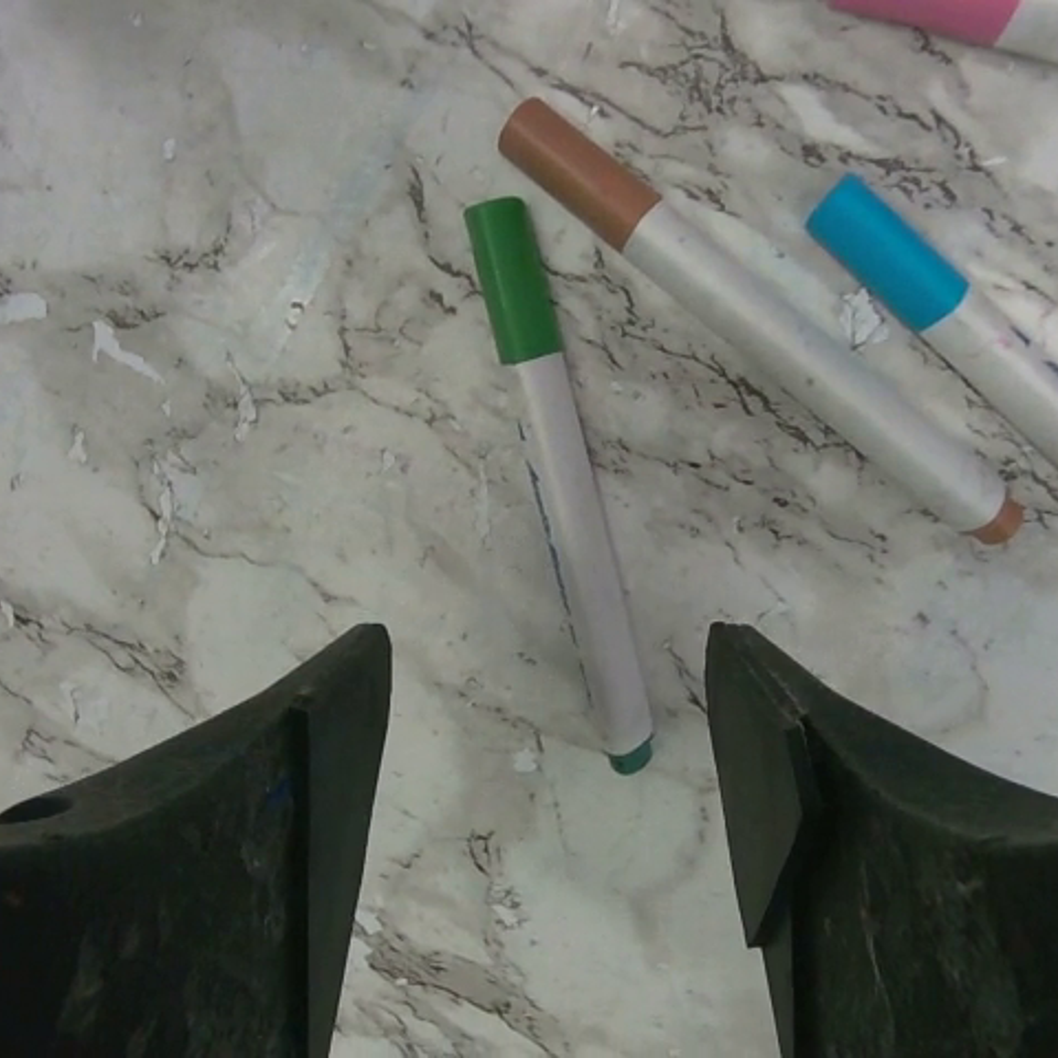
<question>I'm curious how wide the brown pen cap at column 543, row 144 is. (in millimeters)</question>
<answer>12 millimeters.</answer>
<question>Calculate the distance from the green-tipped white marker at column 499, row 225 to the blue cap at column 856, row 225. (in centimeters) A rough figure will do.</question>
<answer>7 centimeters.</answer>
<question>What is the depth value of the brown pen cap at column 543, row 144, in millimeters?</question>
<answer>159 millimeters.</answer>
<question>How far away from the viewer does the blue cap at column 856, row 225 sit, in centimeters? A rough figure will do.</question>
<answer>15 centimeters.</answer>
